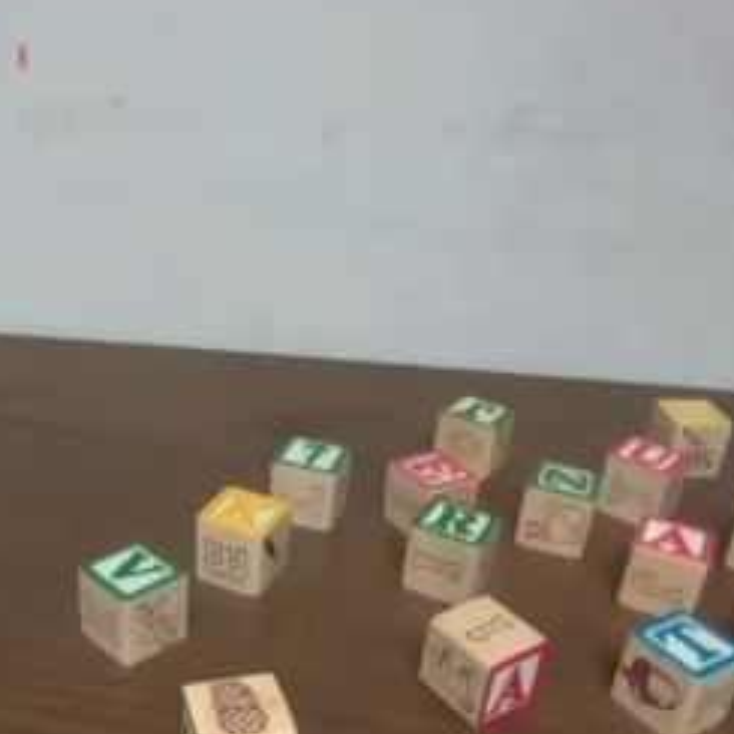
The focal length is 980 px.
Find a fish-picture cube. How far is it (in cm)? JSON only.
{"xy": [127, 579], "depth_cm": 35.9}
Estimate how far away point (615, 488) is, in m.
0.460
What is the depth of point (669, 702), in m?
0.335
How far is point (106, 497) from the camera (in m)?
0.464
